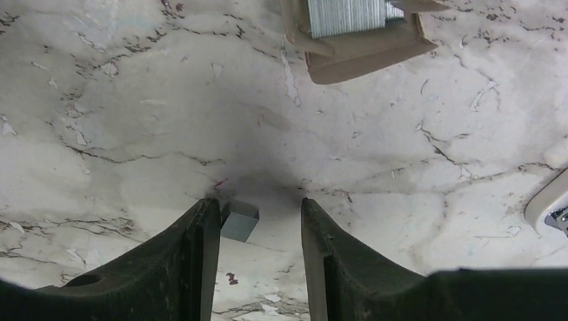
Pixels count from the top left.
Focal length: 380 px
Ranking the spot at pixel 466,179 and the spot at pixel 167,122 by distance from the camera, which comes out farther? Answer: The spot at pixel 466,179
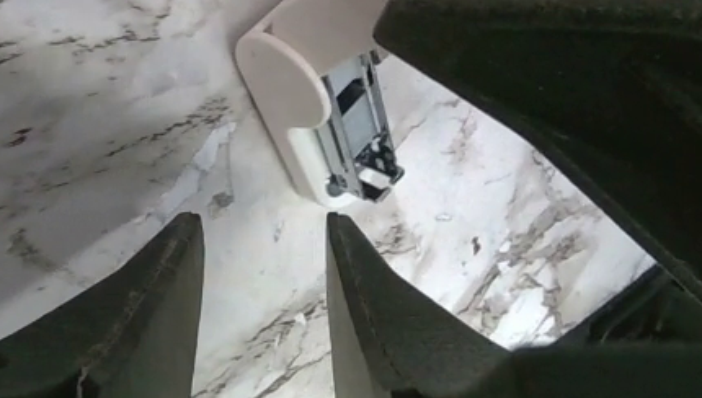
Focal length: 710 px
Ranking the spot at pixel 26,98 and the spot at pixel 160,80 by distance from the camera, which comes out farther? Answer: The spot at pixel 160,80
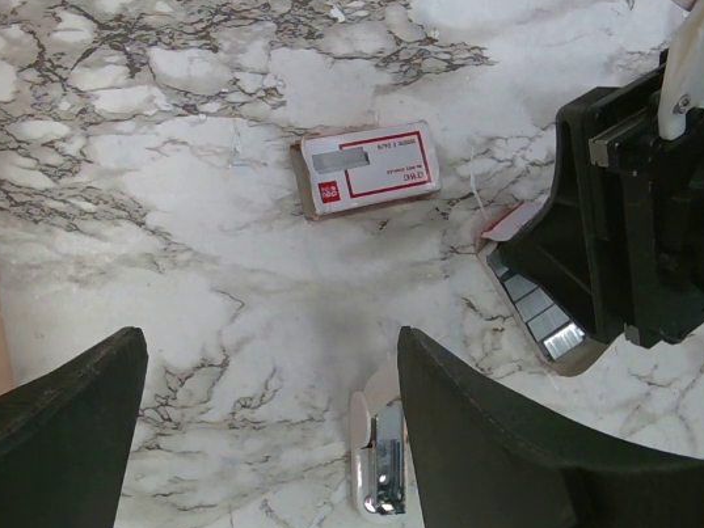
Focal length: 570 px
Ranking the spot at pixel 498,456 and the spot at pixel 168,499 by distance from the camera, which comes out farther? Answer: The spot at pixel 168,499
